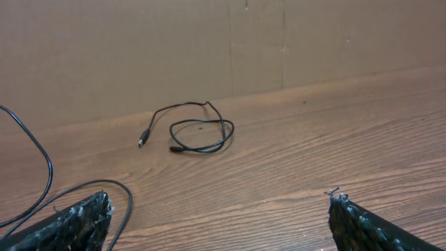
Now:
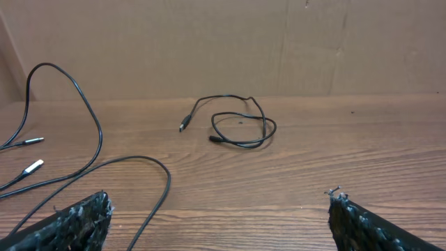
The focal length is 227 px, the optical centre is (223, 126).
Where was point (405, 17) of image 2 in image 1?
[335, 10]
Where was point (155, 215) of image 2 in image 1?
[118, 239]
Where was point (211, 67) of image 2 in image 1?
[164, 78]
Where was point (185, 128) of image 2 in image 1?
[144, 143]
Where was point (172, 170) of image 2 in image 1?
[134, 188]
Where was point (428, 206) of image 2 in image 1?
[374, 177]
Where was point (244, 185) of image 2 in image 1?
[208, 190]
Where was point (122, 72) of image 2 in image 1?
[69, 95]
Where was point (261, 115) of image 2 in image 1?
[219, 118]
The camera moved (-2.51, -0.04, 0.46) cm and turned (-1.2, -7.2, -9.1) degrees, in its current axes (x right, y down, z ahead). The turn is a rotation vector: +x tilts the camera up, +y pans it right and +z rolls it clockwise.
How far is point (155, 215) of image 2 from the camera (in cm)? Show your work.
Same point in image 1: (118, 239)
Lens distortion: small
Corrected for the turn = (118, 239) rotated by (1.2, 7.2, 9.1) degrees = (137, 213)
Shift in x = 137 - 155 = -18 px
Pixels from centre = 137 - 223 = -86 px
Depth = (focal length * move right - pixels from centre * move ahead) / shift = (227 * (-2.51) - (-86) * 0.46) / (-18) = (-569.77 - (-39.56)) / (-18) = -530.21 / (-18) = 29.5 cm
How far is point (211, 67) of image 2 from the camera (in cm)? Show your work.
Same point in image 1: (164, 78)
Lens distortion: small
Corrected for the turn = (164, 78) rotated by (1.2, 7.2, 9.1) degrees = (202, 68)
Shift in x = 202 - 211 = -9 px, too small to triangulate
Depth by eye ~ 58.9 cm
